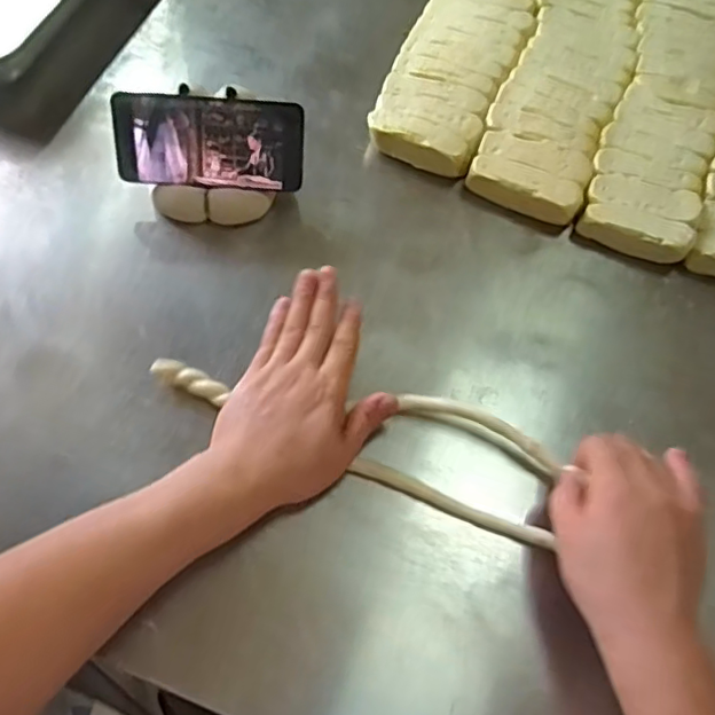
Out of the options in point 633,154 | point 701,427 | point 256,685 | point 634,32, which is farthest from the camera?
point 634,32

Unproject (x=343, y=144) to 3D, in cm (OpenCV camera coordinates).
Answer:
(-1.4, -21.5, 66.9)

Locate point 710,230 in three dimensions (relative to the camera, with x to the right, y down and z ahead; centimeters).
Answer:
(31.5, -11.3, 59.1)

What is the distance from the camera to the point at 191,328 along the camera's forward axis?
569 mm

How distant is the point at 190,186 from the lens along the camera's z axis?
60.0 cm

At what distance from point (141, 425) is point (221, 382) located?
0.072 m

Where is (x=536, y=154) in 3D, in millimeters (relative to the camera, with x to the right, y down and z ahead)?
(167, -189, 615)

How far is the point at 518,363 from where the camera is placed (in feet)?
1.869

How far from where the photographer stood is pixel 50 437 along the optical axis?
20.40 inches

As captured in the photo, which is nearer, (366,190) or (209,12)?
(366,190)

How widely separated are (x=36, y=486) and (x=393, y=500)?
269 millimetres

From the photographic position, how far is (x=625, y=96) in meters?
0.644

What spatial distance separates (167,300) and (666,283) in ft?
1.491

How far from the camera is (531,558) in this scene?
49.2 cm

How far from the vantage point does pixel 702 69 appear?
667mm

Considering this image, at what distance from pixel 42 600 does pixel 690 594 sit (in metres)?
0.383

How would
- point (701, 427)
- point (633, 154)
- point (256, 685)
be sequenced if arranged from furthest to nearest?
point (633, 154) → point (701, 427) → point (256, 685)

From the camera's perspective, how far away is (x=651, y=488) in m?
0.434

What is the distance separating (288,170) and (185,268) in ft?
0.425

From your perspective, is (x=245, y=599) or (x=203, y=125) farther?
(x=203, y=125)

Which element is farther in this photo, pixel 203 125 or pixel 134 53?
pixel 134 53

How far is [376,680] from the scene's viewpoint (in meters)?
0.445

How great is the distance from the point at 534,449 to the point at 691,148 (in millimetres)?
338
